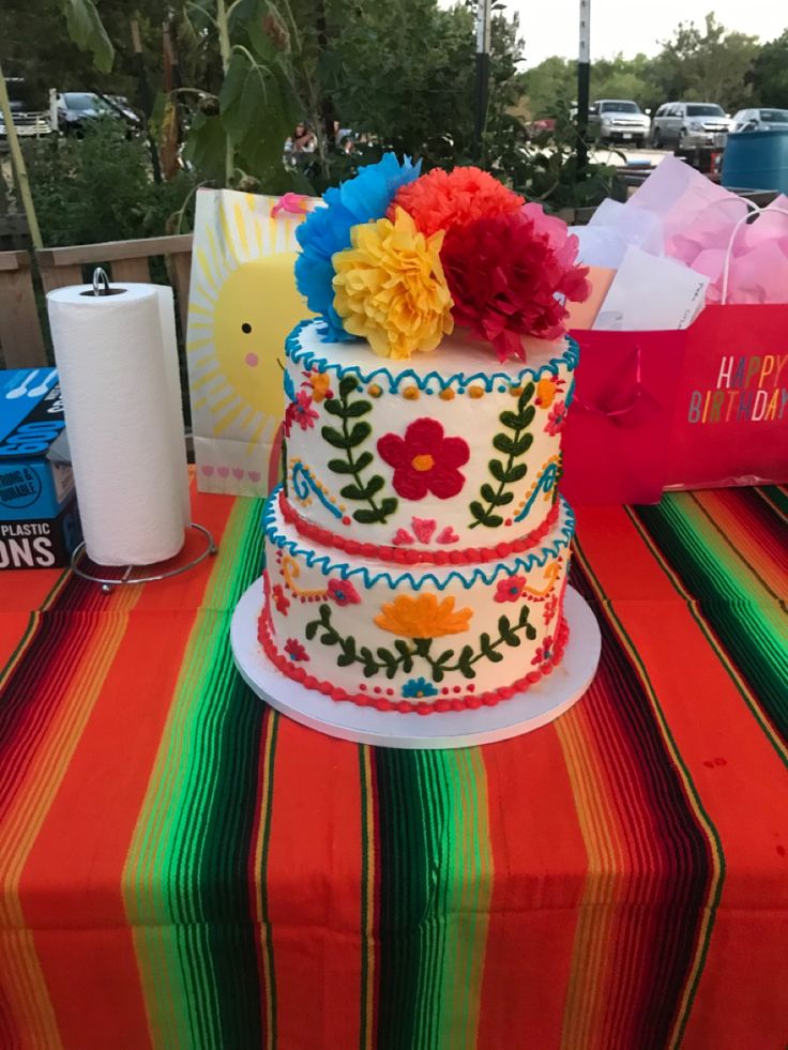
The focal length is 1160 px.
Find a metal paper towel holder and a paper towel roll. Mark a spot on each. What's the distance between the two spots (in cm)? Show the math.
Metal paper towel holder: at (129, 568), depth ≈ 119.0 cm
Paper towel roll: at (122, 420), depth ≈ 109.9 cm
Gap in the image plane ≈ 14.5 cm
Depth gap = 119.0 - 109.9 = 9.1 cm
Total distance = sqrt(gap in the image plane^2 + depth gap^2) = sqrt(14.5^2 + 9.1^2) = 17.1 cm
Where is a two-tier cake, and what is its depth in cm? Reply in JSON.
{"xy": [422, 449], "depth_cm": 92.1}
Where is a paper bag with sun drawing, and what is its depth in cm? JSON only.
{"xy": [240, 335], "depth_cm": 130.3}
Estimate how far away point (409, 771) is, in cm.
94.2
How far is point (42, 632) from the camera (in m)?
1.096
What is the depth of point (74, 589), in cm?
116.3
